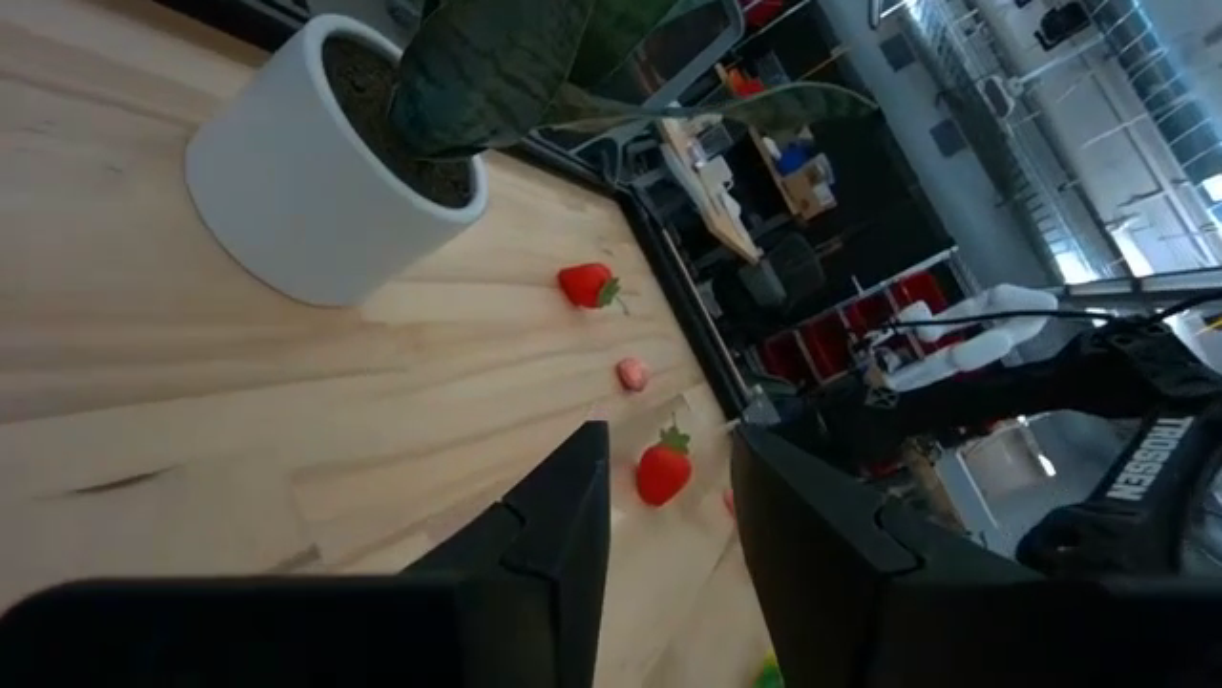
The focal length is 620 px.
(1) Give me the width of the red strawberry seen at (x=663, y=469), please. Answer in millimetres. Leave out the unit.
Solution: 39
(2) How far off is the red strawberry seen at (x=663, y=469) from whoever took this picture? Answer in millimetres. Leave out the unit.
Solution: 452
